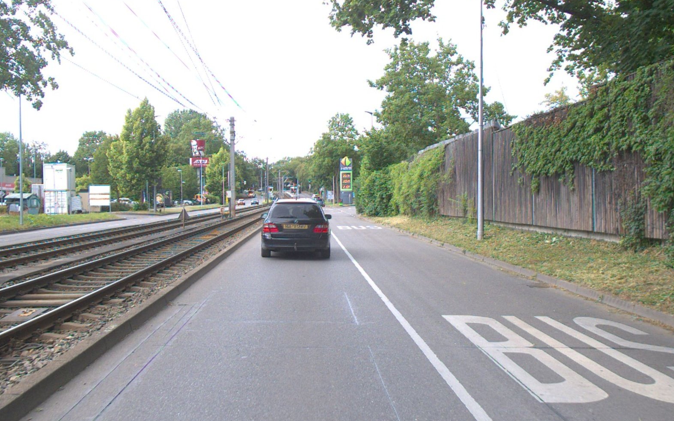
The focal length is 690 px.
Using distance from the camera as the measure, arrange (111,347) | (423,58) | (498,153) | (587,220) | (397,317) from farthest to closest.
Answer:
(423,58), (498,153), (587,220), (397,317), (111,347)

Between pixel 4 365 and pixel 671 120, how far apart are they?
10448 millimetres

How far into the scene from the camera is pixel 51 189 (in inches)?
2929

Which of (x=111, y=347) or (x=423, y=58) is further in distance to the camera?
(x=423, y=58)

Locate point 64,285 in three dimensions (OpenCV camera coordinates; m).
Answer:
(-4.72, 1.24, 11.86)

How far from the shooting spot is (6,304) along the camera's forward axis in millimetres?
9793

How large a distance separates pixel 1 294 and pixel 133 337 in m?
3.61

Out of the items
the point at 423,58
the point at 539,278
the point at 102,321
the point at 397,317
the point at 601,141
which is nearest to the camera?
the point at 102,321

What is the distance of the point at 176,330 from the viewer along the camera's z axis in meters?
7.92

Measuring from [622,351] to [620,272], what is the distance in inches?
202

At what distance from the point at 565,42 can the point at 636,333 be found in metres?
11.4

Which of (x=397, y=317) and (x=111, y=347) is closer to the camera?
(x=111, y=347)

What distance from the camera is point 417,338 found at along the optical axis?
7.59 m

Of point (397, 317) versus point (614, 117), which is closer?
point (397, 317)

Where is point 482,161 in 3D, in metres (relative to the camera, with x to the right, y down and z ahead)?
(5.15, -1.64, 24.68)

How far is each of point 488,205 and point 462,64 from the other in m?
27.3

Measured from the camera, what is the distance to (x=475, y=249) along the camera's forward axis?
1907 centimetres

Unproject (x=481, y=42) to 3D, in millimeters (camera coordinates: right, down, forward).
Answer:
(4518, -5024, 21733)

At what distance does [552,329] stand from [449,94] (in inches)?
1643

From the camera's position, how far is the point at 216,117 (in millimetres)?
53060

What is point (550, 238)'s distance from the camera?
18.0m

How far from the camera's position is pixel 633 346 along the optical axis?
24.2 ft

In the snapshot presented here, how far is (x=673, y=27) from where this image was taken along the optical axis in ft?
50.8
